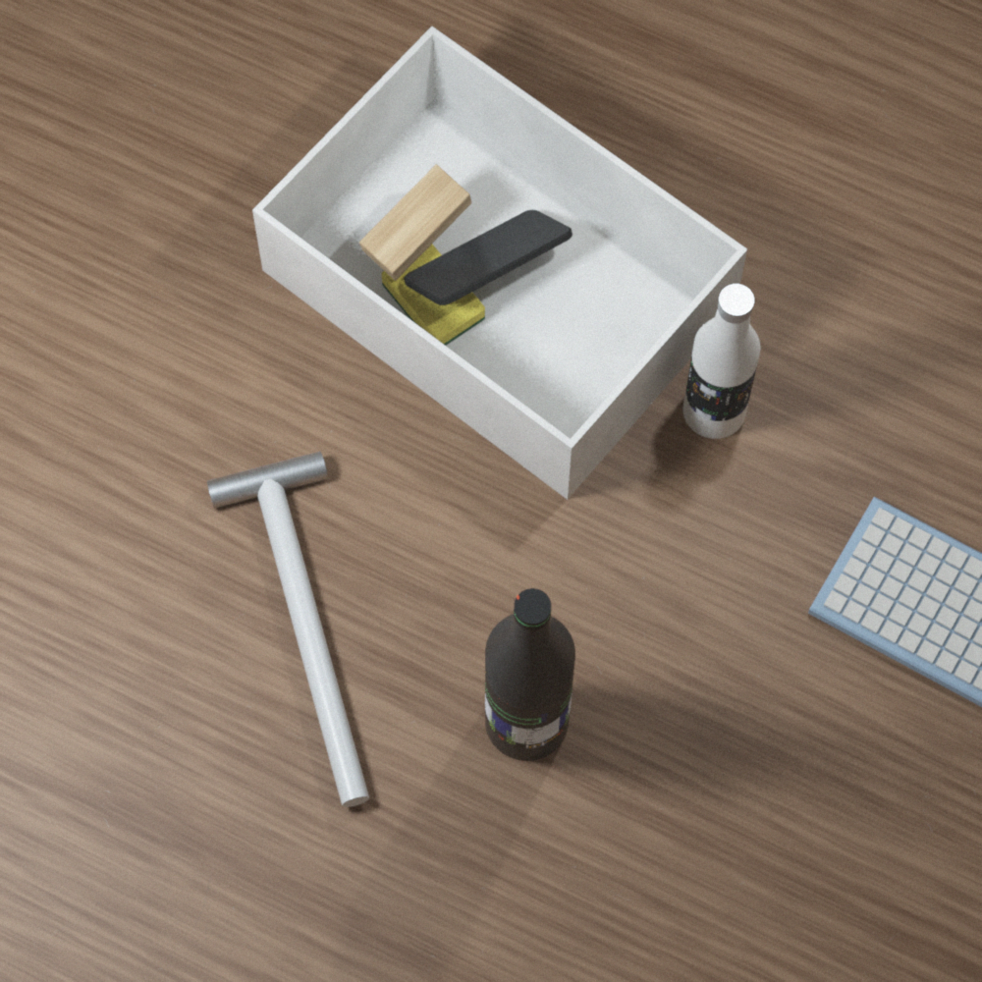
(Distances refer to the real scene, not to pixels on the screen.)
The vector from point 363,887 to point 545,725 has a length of 0.22 meters.
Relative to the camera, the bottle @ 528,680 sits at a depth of 2.13 meters.
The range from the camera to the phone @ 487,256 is 2.46 meters.
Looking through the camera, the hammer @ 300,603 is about 2.35 meters away.
